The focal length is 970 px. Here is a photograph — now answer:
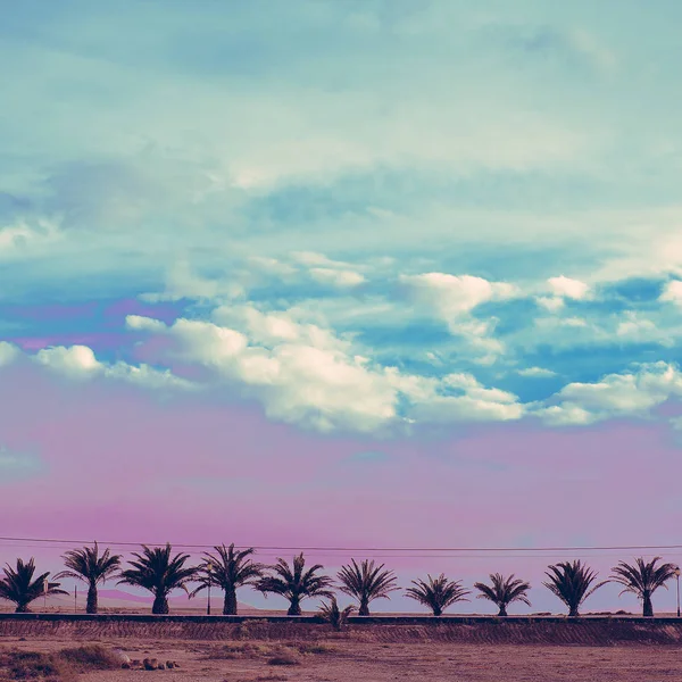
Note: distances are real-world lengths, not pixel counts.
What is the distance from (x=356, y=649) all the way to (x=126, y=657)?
12.9m

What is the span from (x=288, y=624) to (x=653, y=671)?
70.2ft

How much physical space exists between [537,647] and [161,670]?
21.5m

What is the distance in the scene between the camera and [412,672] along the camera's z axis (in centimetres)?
3481

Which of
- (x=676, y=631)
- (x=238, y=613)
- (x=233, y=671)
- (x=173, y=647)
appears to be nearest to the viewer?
(x=233, y=671)

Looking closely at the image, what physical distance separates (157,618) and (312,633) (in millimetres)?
8274

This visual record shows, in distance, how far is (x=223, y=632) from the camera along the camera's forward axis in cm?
4906

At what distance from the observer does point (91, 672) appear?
33.0m

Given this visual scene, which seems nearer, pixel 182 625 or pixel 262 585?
pixel 182 625

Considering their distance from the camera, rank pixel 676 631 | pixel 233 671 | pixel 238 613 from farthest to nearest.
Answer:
pixel 238 613, pixel 676 631, pixel 233 671

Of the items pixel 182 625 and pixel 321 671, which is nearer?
pixel 321 671

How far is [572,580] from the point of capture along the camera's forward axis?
196 ft

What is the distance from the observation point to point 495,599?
60.8 metres

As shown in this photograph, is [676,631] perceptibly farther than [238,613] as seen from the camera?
No

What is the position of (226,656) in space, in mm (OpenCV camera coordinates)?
(-4647, 12832, 39344)

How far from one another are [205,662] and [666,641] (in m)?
25.5

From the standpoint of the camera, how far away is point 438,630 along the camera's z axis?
50969 millimetres

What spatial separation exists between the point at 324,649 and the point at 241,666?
721cm

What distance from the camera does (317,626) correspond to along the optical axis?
166ft

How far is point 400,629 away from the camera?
50.4 metres

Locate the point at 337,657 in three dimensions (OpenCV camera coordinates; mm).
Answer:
(-167, 13308, 40656)

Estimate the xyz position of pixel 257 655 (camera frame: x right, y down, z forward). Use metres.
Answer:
(-3.49, 13.11, 40.34)

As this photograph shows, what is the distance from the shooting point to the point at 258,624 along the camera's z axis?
50125 millimetres
